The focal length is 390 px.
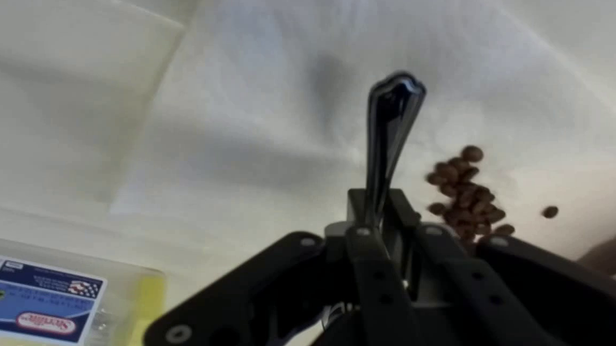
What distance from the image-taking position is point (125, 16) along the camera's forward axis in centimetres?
13.9

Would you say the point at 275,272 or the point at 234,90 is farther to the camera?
the point at 234,90

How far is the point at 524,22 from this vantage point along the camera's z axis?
0.148m

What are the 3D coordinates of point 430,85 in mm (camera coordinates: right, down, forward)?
(51, -37, 166)

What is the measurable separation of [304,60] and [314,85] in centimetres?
1.2

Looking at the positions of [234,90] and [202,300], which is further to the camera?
[234,90]

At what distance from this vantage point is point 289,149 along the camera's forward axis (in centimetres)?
18.7

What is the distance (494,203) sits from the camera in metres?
0.225

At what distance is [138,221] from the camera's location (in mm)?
221

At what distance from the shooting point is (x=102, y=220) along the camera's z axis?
218 millimetres

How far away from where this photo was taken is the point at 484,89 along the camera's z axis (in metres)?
0.169

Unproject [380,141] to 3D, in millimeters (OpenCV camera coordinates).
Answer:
(25, -11, 138)

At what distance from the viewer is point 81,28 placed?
141mm

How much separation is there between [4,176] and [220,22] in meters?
0.139

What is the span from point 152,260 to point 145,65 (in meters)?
0.143

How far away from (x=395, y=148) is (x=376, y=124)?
1.2 centimetres

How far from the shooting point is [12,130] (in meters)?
0.171

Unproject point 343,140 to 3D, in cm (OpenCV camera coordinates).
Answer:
(1.7, -1.5, 18.5)

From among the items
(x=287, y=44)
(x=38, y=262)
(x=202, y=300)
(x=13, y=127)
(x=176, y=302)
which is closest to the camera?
(x=202, y=300)

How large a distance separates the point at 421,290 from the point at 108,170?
154 millimetres

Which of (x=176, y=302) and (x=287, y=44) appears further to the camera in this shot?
(x=176, y=302)

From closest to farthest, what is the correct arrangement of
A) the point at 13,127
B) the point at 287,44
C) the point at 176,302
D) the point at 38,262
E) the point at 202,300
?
the point at 202,300, the point at 287,44, the point at 13,127, the point at 38,262, the point at 176,302

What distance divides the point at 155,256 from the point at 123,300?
0.031m
